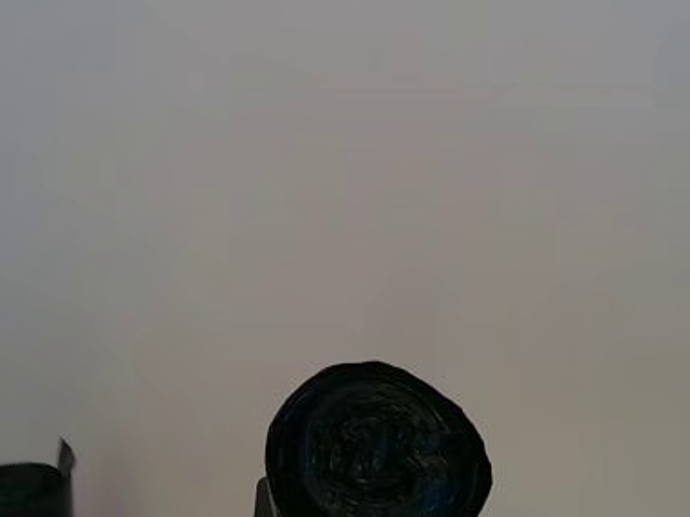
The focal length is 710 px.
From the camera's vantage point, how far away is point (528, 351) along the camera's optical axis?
0.394m

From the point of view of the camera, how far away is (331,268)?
0.394 m

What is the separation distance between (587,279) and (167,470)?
0.289 metres

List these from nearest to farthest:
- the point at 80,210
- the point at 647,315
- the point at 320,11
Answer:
1. the point at 320,11
2. the point at 647,315
3. the point at 80,210

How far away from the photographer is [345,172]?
0.373m

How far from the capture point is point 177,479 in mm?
463

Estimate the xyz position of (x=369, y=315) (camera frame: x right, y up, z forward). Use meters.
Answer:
(0.014, -0.032, 0.400)

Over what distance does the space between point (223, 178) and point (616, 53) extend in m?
0.206

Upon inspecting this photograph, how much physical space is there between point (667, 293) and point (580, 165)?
0.084 m

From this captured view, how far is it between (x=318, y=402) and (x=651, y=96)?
269 millimetres

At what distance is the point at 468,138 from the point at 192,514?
0.306m

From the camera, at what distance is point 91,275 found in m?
0.416

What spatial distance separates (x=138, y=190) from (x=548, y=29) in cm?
22.8

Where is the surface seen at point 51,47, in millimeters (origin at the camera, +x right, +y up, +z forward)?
(-153, 110, 372)

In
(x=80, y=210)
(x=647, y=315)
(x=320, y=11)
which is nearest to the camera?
(x=320, y=11)

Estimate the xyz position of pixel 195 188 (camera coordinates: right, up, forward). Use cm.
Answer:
(-8.1, 3.8, 38.8)

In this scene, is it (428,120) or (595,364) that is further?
(595,364)

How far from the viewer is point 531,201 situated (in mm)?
364

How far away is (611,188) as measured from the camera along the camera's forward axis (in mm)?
355

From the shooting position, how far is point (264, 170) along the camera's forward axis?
37.9cm

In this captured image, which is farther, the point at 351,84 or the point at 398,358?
the point at 398,358

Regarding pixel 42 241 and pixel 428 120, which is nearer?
pixel 428 120

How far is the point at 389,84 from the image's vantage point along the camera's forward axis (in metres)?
0.353
